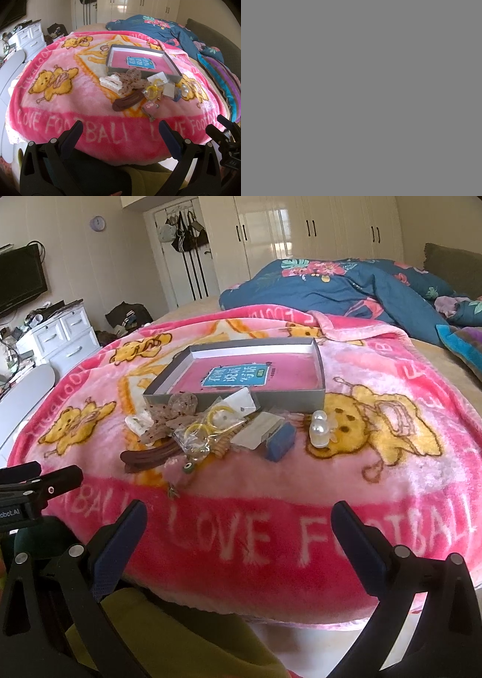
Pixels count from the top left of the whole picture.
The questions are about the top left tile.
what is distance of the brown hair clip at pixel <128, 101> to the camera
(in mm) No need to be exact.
About 244mm

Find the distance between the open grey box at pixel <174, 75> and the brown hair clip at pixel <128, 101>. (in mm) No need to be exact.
About 217mm

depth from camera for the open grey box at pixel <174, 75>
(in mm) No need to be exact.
About 305mm

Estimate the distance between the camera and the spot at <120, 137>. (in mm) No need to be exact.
About 194mm

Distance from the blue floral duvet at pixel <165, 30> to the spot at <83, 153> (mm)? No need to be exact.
About 876mm

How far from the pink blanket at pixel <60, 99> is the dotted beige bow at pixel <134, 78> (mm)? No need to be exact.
About 229mm

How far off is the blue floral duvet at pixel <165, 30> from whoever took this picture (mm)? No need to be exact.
About 540mm

